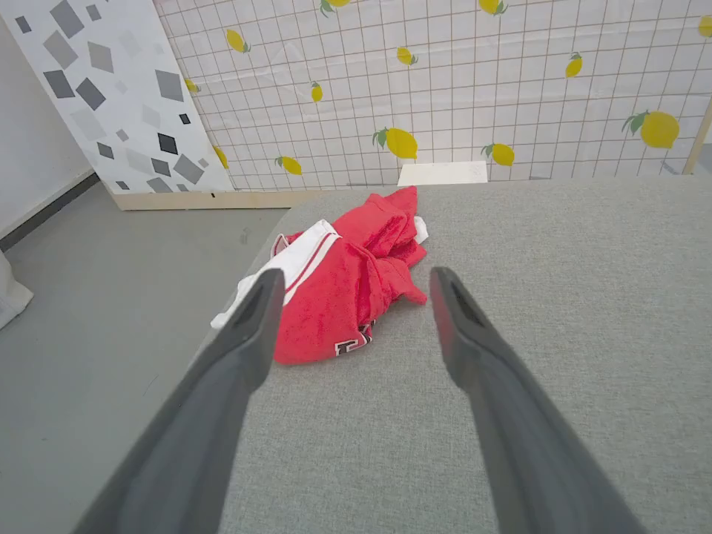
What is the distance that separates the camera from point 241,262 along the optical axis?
1050 millimetres

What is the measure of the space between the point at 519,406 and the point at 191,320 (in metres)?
0.98

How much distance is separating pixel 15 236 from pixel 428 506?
194.3 cm

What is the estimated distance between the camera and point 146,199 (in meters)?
1.35

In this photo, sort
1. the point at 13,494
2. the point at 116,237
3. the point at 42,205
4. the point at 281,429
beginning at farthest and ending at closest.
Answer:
the point at 42,205
the point at 116,237
the point at 13,494
the point at 281,429

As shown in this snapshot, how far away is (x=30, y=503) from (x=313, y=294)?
2.637 feet

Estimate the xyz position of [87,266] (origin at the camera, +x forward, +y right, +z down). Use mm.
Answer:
(1211, -944, -2)

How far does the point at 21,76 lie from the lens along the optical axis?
1.35 metres

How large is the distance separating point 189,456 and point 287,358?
0.826 ft

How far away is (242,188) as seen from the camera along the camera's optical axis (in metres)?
1.20

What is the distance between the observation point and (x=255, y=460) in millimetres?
263

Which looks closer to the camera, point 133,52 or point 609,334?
point 609,334

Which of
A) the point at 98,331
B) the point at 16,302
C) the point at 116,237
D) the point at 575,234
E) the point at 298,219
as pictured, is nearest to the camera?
the point at 575,234

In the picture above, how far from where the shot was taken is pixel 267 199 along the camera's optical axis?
1207 mm

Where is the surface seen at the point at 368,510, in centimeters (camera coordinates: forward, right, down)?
(22.9, 0.8, 15.3)

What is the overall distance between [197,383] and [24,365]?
123.7cm

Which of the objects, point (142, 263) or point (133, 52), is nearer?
point (133, 52)

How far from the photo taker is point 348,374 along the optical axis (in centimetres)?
29.7

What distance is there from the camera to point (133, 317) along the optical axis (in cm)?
97.3

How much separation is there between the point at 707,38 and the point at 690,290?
74.3cm

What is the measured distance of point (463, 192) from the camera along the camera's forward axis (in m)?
0.47

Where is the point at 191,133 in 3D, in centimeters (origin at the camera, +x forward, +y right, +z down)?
(108.7, -51.4, -42.2)
